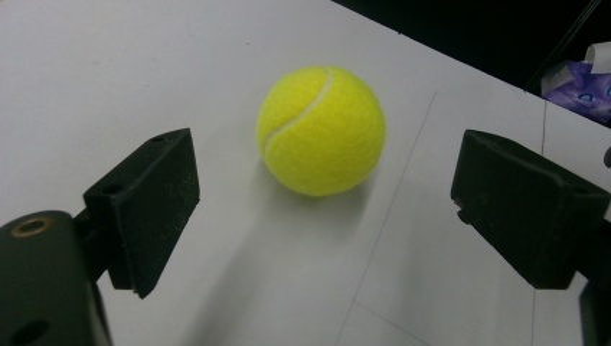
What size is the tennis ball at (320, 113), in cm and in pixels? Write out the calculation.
True span ≈ 6.1 cm
Edges: (320, 67), (320, 195)
Apparent span = 195 - 67 = 128 px
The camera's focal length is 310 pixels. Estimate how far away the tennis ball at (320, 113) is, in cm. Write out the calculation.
Distance from the camera = focal length * true span / apparent span = 310 * 6.1 / 128 = 14.8 cm
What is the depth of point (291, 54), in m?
0.252
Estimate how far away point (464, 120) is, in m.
0.249
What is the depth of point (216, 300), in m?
0.144
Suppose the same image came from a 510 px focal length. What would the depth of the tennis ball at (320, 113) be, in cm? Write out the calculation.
Distance from the camera = focal length * true span / apparent span = 510 * 6.1 / 128 = 24.3 cm
